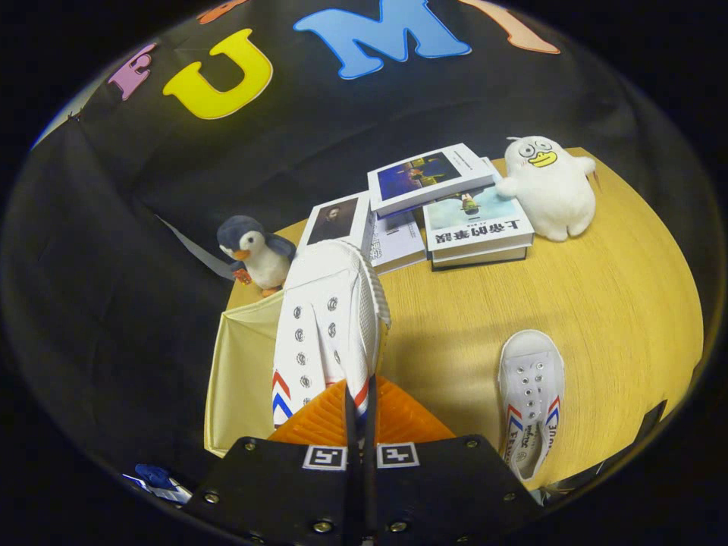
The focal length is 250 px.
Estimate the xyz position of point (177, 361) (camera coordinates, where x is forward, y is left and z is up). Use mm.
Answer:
(716, 737, -390)

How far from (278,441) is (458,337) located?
1.073ft

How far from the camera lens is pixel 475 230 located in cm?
35.1

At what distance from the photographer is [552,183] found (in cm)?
27.2

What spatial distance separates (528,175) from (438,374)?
0.377 metres

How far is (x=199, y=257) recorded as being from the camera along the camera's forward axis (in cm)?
94.9

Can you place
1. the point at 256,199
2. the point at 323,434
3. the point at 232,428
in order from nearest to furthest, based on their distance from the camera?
the point at 323,434 → the point at 232,428 → the point at 256,199

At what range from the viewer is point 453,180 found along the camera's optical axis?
402 mm

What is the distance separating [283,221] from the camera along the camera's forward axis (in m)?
0.857

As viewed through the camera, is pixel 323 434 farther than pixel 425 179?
No

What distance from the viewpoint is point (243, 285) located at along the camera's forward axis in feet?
2.325

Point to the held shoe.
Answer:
[322, 325]

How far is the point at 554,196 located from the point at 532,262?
13.3cm

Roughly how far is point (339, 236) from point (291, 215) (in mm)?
424

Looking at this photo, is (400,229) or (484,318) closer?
(484,318)

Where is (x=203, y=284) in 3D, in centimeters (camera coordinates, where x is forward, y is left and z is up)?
(92.9, 70.1, -5.2)

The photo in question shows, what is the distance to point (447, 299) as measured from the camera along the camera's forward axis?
385mm

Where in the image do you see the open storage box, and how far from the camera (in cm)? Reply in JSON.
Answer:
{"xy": [240, 364], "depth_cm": 34.0}

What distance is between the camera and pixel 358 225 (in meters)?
0.490
